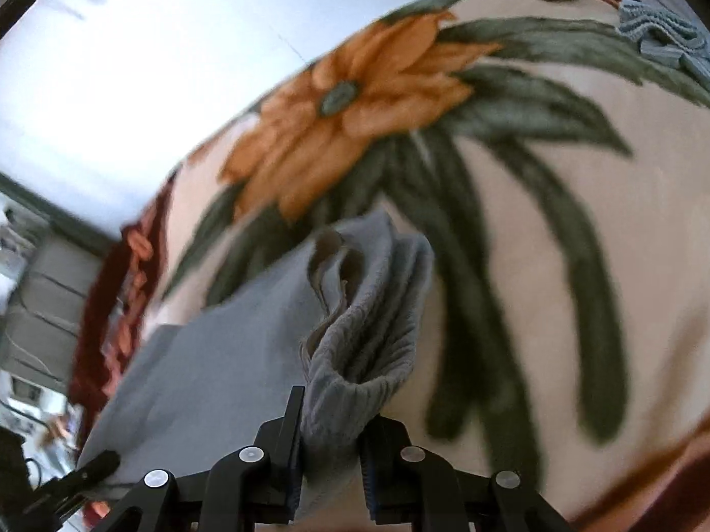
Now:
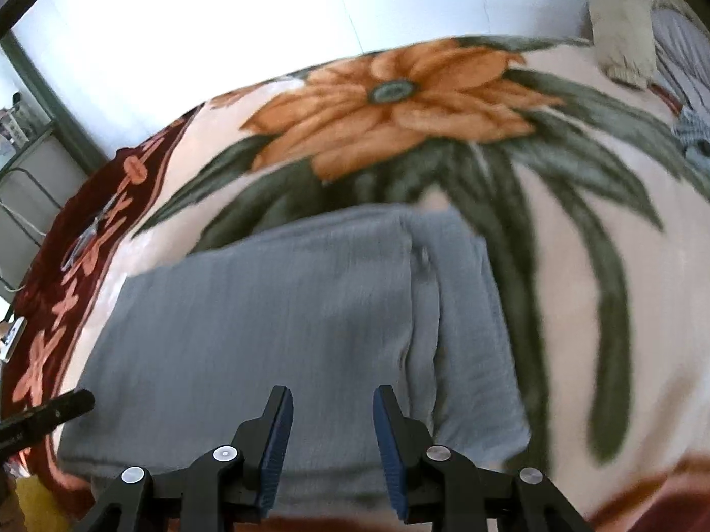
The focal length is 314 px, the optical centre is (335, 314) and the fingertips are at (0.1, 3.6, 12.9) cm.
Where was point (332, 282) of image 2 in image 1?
[298, 312]
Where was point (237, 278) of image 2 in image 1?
[229, 326]
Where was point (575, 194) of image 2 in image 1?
[523, 150]
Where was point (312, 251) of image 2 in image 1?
[280, 286]
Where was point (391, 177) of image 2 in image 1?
[342, 200]
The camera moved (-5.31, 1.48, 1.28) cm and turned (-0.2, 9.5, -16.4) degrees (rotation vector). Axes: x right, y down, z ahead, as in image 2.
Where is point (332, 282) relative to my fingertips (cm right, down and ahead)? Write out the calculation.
Same point in image 1: (298, 312)
Lens distortion: small
Without the rotation = (298, 312) rotated by (0.2, -9.5, 16.4) degrees = (247, 293)
Disparity in x = 247 - 332 = -85 px
Pixels from centre = 247 - 335 = -88 px
Depth = (focal length * move right - pixels from centre * move ahead) / disparity = (314 * (-5.31) - (-88) * 1.28) / (-85) = (-1667.34 - (-112.64)) / (-85) = -1554.7 / (-85) = 18.3 cm
Right of the camera = (x - centre x) * depth / focal length = (332 - 335) * 18.3 / 314 = -0.2 cm
Down from the camera = (y - centre y) * depth / focal length = (282 - 314) * 18.3 / 314 = -1.9 cm
Offset = (right, down, depth) - fingertips = (-0.2, -1.9, 18.3) - (0.1, 3.6, 12.9) = (-0.3, -5.5, 5.4) cm
Is that point where the fingertips would close? no
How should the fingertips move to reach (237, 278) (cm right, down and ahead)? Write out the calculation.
Same point in image 1: (229, 326)
Lens distortion: small
Without the rotation = (229, 326) rotated by (0.2, -9.5, 16.4) degrees = (169, 285)
Disparity in x = 169 - 237 = -68 px
Pixels from centre = 169 - 335 = -166 px
Depth = (focal length * move right - pixels from centre * move ahead) / disparity = (314 * (-5.31) - (-166) * 1.28) / (-68) = (-1667.34 - (-212.48)) / (-68) = -1454.86 / (-68) = 21.4 cm
Right of the camera ≈ -7.0 cm
Down from the camera ≈ -2.6 cm
Offset = (right, down, depth) - fingertips = (-7.0, -2.6, 21.4) - (0.1, 3.6, 12.9) = (-7.1, -6.2, 8.5) cm
Is that point where the fingertips would close? no
